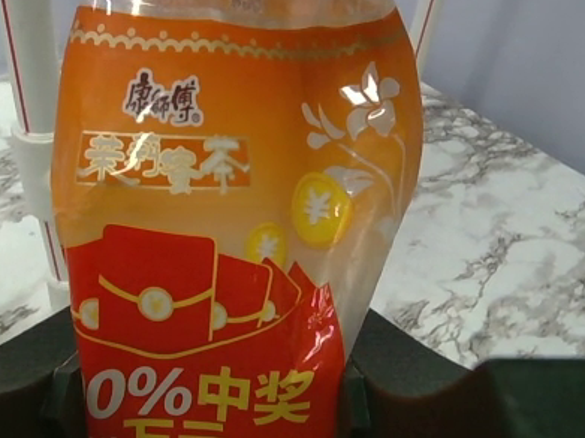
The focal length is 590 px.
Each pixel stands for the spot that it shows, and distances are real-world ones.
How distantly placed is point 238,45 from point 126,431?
5.3 cm

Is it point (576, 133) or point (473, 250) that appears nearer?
point (473, 250)

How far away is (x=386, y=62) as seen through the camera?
9.0 cm

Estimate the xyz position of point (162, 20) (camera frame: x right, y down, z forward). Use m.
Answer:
(-0.017, -0.026, 0.074)

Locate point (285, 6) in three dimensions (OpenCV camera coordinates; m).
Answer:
(-0.001, -0.030, 0.082)

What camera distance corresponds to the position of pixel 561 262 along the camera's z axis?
0.56 metres

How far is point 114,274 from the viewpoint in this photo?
7.2 centimetres

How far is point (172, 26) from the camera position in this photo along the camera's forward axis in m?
0.07

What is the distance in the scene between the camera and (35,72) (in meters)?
0.28

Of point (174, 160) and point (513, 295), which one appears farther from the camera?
point (513, 295)

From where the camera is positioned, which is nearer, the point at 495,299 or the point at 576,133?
the point at 495,299

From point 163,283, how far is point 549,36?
715 millimetres

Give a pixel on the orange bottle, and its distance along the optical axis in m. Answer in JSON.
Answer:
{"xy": [235, 195], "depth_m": 0.073}

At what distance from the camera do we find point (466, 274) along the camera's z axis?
1.727 feet

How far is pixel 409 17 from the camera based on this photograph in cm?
80.2

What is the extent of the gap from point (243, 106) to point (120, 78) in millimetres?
16

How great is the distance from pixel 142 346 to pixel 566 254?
56.2 cm

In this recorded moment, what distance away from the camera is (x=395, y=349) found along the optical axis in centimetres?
8.6
